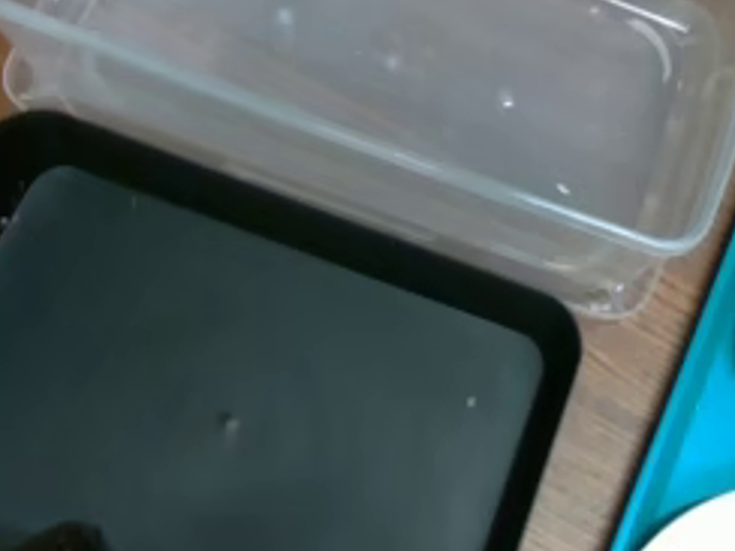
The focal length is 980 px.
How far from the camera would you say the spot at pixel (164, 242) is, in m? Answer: Roughly 0.475 m
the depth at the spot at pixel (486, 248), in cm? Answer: Roughly 46.6 cm
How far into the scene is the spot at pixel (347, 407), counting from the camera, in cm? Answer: Roughly 45.2 cm
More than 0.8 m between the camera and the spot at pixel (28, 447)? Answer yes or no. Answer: No
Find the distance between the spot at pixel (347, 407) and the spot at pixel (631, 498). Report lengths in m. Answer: Roughly 0.133 m
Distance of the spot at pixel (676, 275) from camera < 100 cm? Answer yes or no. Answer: Yes
